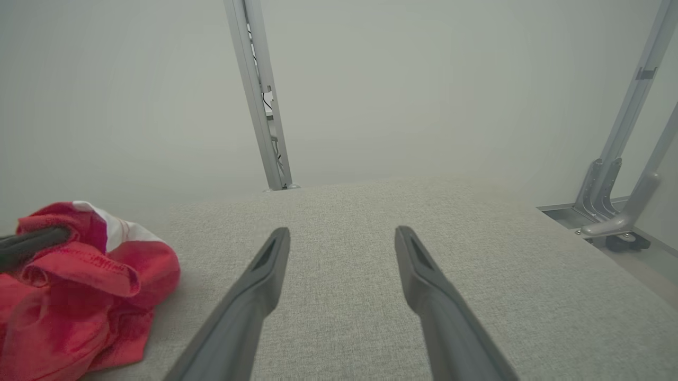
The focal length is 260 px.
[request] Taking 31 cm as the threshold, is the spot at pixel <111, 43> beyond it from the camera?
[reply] Yes.
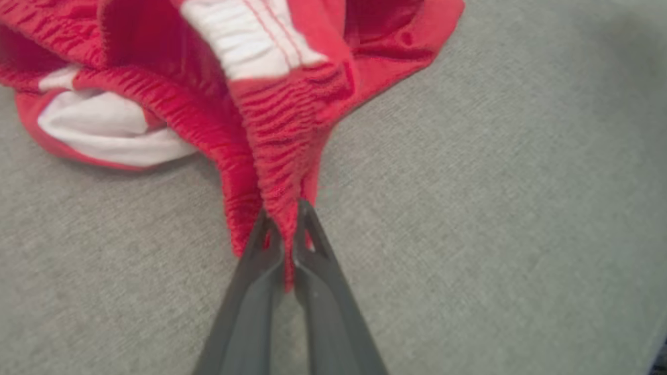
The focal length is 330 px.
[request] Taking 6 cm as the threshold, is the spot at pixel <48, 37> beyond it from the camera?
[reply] Yes.
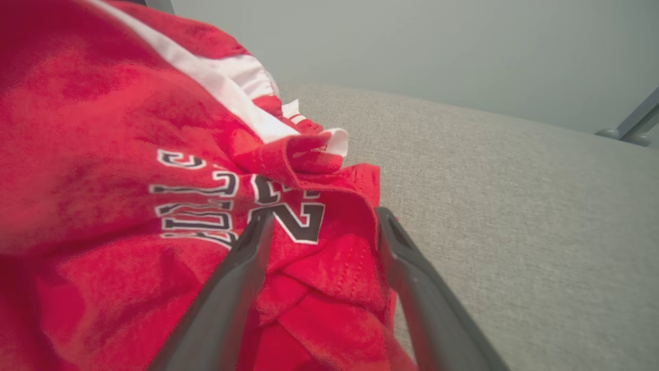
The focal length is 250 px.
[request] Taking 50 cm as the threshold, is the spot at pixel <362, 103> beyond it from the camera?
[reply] No.
